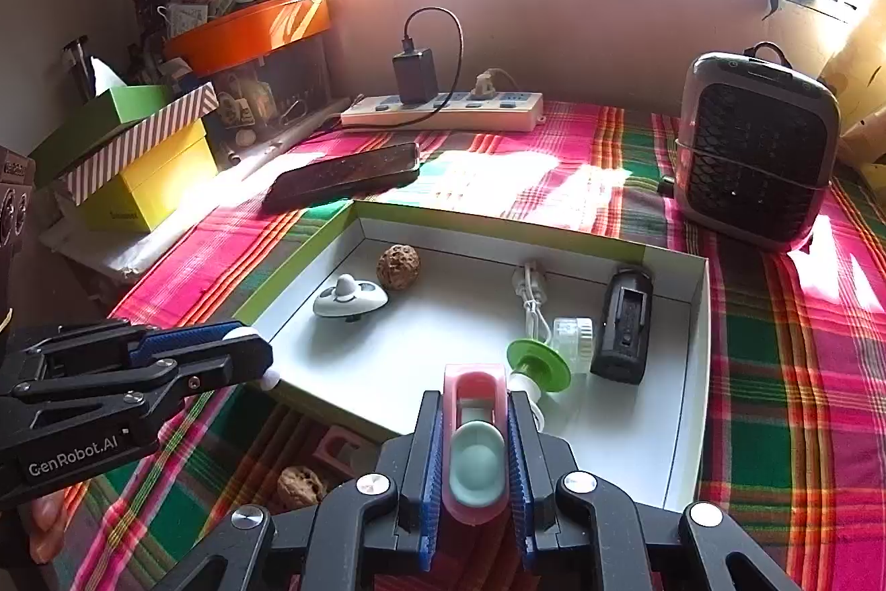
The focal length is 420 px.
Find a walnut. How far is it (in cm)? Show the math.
Position in the image: (399, 265)
Edge pixels: (398, 245), (398, 290)
Apparent span = 290 - 245 = 45 px
True span ≈ 2.8 cm
Distance from the camera = focal length × true span / apparent span = 420 × 2.8 / 45 = 26.1 cm
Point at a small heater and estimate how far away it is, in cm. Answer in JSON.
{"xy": [759, 132], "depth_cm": 20.2}
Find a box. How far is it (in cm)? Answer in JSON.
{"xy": [362, 375], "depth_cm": 21.8}
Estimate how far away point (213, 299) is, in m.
0.286
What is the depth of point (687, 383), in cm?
18.4
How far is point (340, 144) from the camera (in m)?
0.478
